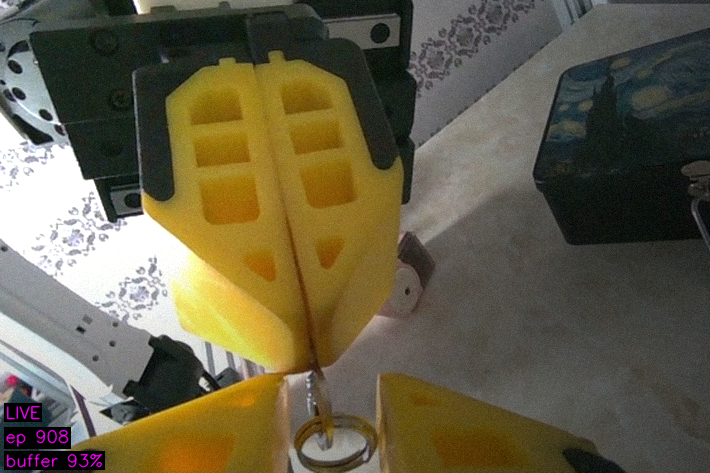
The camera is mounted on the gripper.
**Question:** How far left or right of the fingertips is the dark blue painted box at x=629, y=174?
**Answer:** That's 229 mm right.

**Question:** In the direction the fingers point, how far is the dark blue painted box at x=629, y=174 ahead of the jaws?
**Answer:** Estimated 283 mm.

